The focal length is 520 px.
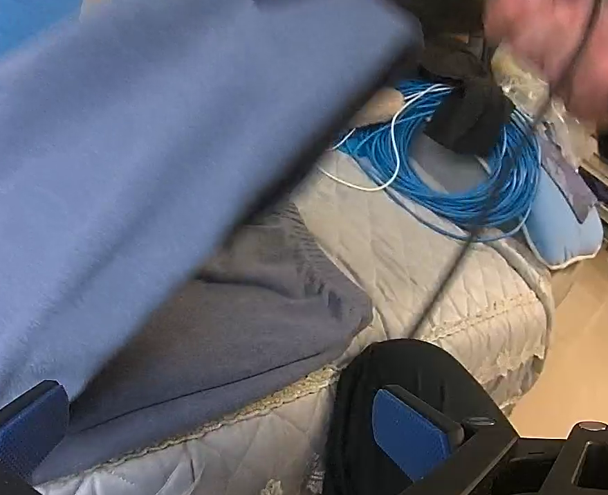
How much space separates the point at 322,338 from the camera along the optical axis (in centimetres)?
36.9

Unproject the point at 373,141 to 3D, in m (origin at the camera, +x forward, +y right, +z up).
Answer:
(0.868, 0.122, 0.180)

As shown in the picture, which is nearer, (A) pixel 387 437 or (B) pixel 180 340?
(A) pixel 387 437

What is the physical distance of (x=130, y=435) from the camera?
0.249 metres

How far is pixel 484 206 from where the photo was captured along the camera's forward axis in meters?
0.777

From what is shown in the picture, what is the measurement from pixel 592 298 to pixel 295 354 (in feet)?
8.515

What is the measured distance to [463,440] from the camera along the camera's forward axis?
0.333 feet

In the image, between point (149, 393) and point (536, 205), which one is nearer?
point (149, 393)

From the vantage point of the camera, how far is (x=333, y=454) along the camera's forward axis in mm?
352

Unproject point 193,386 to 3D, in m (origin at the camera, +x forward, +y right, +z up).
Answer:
(0.287, -0.063, -0.081)

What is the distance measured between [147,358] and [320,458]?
153 millimetres

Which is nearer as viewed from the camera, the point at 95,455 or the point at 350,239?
the point at 95,455

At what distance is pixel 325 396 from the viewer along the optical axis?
0.371 metres

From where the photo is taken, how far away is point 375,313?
467 mm

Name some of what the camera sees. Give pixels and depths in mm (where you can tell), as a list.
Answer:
- folded grey garment [223,351]: 313 mm
- blue-grey garment [99,164]

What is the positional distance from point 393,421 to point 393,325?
0.350 m

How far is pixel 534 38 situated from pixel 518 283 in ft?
1.951

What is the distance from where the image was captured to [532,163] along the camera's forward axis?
80.7cm
